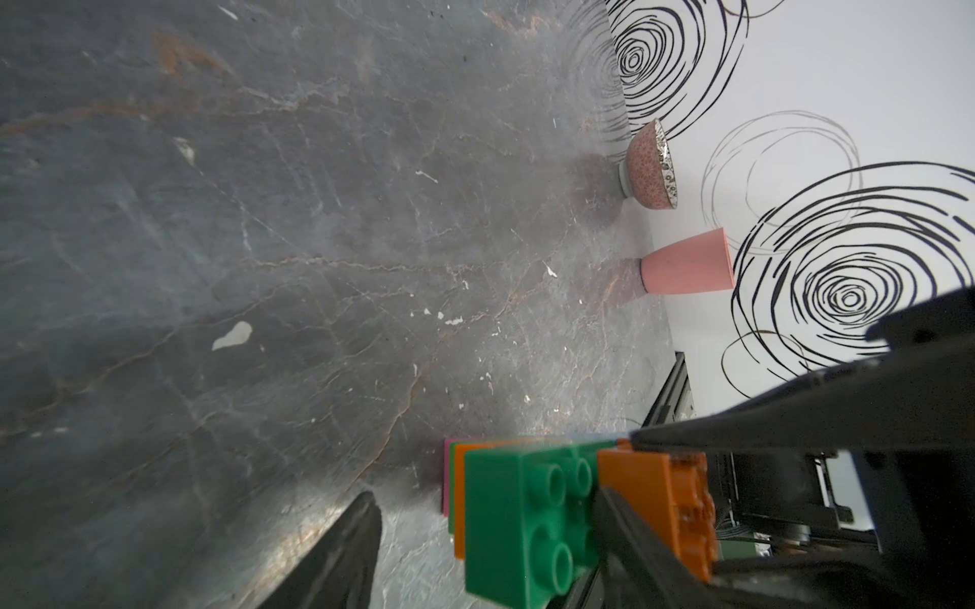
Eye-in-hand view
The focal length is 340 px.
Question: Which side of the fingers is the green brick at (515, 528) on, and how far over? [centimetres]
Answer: To line the gripper up with the green brick at (515, 528), it needs to move 0.8 cm right.

